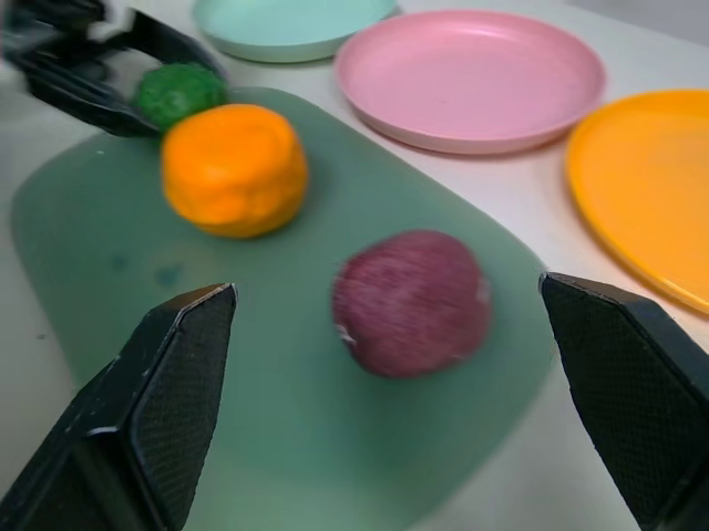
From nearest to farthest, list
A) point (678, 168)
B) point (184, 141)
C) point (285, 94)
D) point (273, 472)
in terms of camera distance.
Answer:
point (273, 472)
point (184, 141)
point (678, 168)
point (285, 94)

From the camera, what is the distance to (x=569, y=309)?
0.291 feet

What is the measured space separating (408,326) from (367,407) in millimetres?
44

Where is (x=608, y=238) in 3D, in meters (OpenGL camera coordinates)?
(0.131, 0.013, -0.219)

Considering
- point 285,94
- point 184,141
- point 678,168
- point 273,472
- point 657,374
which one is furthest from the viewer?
point 285,94

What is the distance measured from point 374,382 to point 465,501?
5.5 cm

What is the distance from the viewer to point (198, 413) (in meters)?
0.076

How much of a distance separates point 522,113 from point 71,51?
11.60 inches

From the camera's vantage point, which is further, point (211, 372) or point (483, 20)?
point (483, 20)

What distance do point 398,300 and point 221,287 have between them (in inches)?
2.99

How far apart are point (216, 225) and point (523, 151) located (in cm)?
20.0

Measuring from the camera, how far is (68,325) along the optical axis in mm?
210

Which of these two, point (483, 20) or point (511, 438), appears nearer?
point (511, 438)

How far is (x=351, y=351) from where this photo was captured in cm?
17.1

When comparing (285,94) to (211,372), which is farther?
(285,94)

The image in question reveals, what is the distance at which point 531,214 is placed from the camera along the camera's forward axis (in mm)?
247

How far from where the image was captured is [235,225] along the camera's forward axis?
21.3 cm

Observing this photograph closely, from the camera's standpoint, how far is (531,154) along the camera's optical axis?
0.921 ft

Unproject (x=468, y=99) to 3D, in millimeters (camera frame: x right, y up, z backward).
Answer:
(88, 123, -323)

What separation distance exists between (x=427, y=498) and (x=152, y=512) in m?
0.120

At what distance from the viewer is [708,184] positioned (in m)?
0.250

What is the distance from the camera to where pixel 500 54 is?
35.6 cm

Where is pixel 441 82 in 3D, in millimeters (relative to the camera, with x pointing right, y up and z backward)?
(73, 143, -340)
